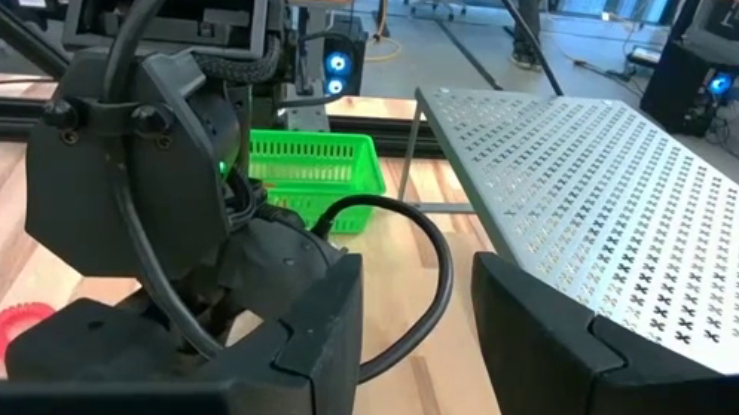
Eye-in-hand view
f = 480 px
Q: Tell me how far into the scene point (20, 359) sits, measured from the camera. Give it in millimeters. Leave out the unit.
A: 203
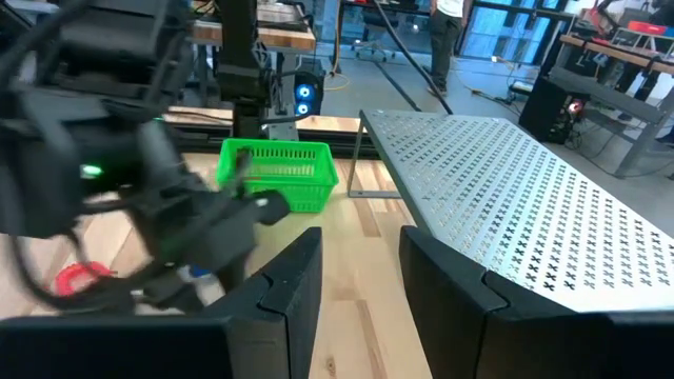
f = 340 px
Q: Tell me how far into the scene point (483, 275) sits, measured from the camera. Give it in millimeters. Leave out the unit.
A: 72
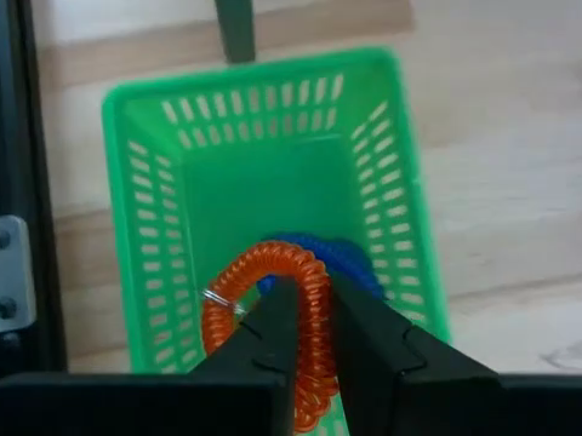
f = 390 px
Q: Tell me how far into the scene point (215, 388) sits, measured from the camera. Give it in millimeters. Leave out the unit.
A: 34
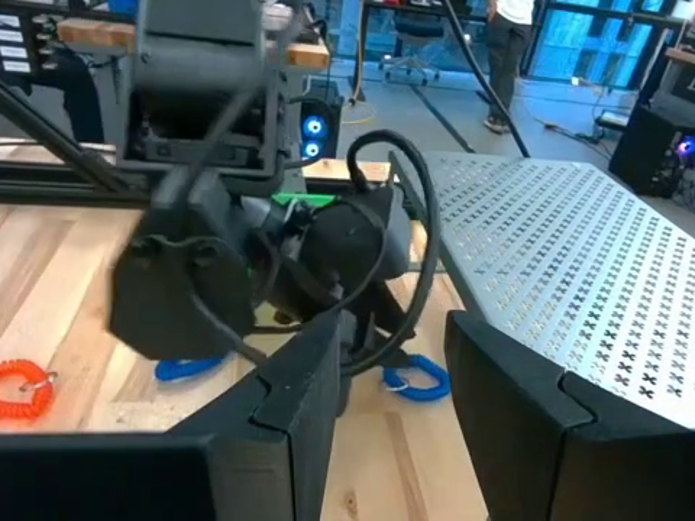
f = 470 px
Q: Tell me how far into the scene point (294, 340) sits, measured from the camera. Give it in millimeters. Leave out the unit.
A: 90
